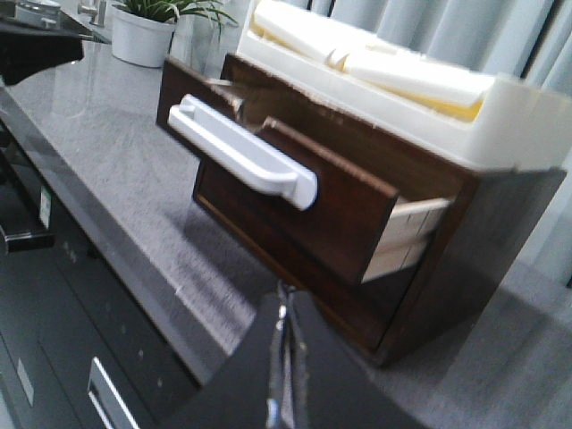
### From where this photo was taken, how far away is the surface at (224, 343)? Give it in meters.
around 0.392 meters

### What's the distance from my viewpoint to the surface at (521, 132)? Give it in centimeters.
around 36.6 centimeters

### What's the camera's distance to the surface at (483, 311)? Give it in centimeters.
around 58.9 centimeters

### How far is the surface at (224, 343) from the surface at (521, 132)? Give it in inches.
around 12.3 inches

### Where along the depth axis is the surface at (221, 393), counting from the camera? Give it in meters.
around 0.070 meters

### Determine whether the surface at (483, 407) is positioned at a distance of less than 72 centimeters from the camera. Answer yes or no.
yes

